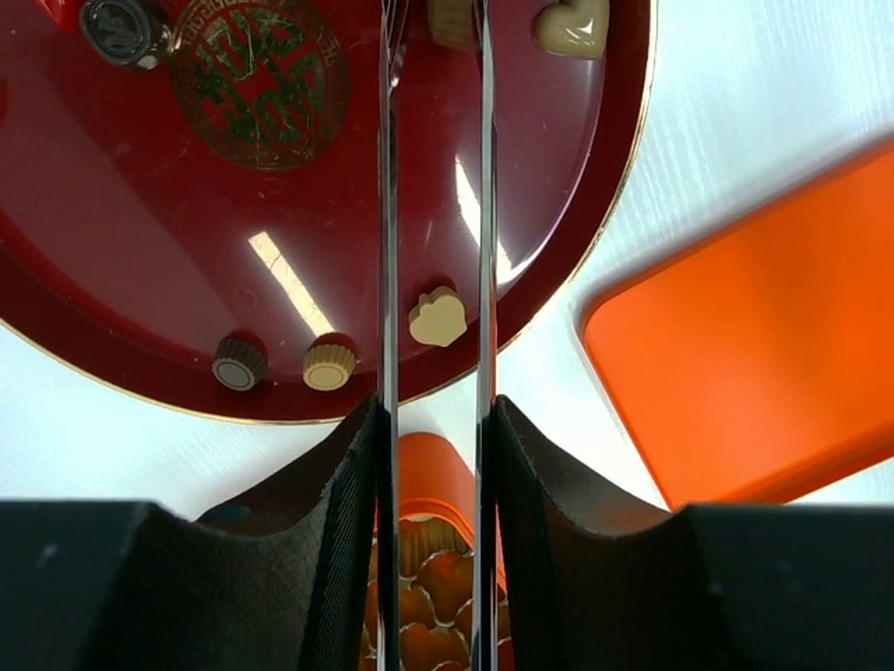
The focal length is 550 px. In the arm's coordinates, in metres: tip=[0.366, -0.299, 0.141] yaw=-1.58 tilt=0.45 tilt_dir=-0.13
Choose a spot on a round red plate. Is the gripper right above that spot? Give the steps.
Round red plate: at (190, 201)
Going straight down, the gripper lands at: (423, 271)
Gap right in the image ≈ -0.101 m
Gap up in the image ≈ 0.033 m
Image right, in the arm's axes = (cos(yaw), sin(yaw)) = (cos(-1.58), sin(-1.58)) = (-0.009, -1.000)
Image up, in the arm's axes = (-sin(yaw), cos(yaw)) = (1.000, -0.009)
Move = gap right * image right + gap up * image up = -0.101 * (-0.009, -1.000) + 0.033 * (1.000, -0.009) = (0.034, 0.101) m
New position = tip + move = (0.366, -0.299) + (0.034, 0.101) = (0.400, -0.198) m
Length of the move = sqrt(0.034^2 + 0.101^2) = 0.107 m
Lined up (within 0.02 m)? 0.107 >= 0.02, so no
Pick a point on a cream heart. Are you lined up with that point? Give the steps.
Cream heart: at (573, 28)
Going straight down, the gripper lands at: (423, 271)
Gap right in the image ≈ 0.058 m
Gap up in the image ≈ 0.100 m
Image right, in the arm's axes = (cos(yaw), sin(yaw)) = (cos(-1.58), sin(-1.58)) = (-0.009, -1.000)
Image up, in the arm's axes = (-sin(yaw), cos(yaw)) = (1.000, -0.009)
Move = gap right * image right + gap up * image up = 0.058 * (-0.009, -1.000) + 0.100 * (1.000, -0.009) = (0.099, -0.059) m
New position = tip + move = (0.366, -0.299) + (0.099, -0.059) = (0.465, -0.358) m
Length of the move = sqrt(0.099^2 + (-0.059)^2) = 0.115 m
Lined up (within 0.02 m)? 0.115 >= 0.02, so no
